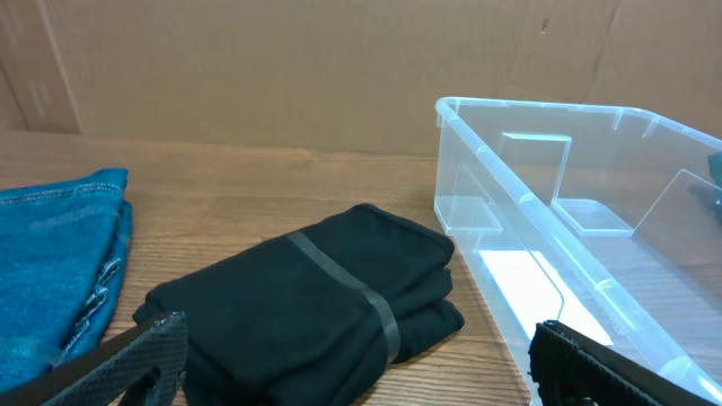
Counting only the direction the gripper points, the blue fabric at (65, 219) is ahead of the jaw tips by 22 centimeters.
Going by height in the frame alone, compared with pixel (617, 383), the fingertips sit higher.
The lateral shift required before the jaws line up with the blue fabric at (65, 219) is 27 centimeters to the left.
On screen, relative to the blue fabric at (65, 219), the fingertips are lower.
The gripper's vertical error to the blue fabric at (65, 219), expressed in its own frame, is 8 centimeters down.
